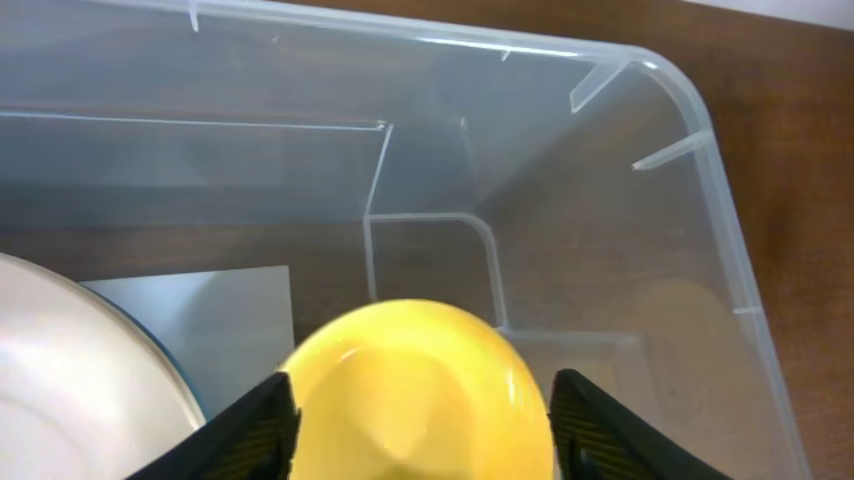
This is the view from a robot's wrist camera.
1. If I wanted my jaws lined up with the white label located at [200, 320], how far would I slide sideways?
10.4 cm left
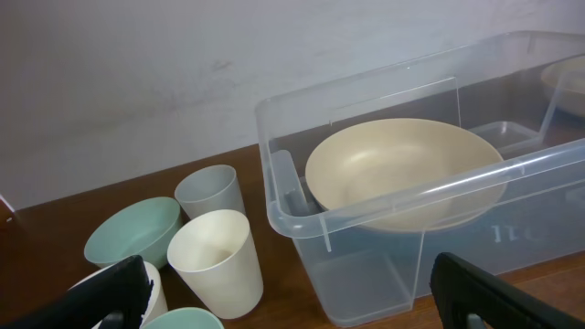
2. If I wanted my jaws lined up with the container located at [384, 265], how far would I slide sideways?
6.8 cm right
